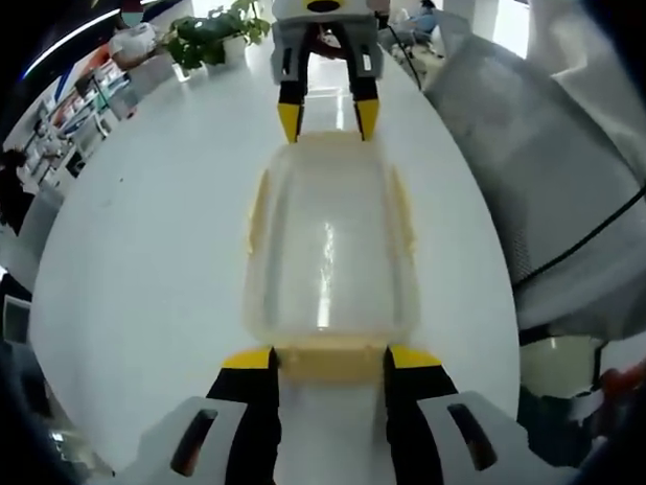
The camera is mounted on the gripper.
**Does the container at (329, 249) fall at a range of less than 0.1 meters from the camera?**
no

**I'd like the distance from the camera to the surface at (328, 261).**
roughly 0.153 meters

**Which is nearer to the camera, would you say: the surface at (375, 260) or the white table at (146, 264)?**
the surface at (375, 260)

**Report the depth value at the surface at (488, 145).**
roughly 0.226 meters

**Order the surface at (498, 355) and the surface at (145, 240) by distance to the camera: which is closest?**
the surface at (498, 355)

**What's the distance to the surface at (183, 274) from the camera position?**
roughly 0.188 meters

